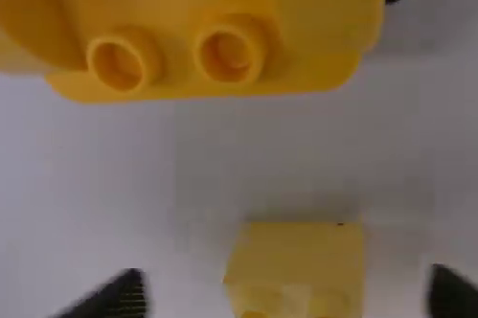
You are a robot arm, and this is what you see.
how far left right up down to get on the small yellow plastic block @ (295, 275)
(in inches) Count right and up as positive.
0.1, 0.5
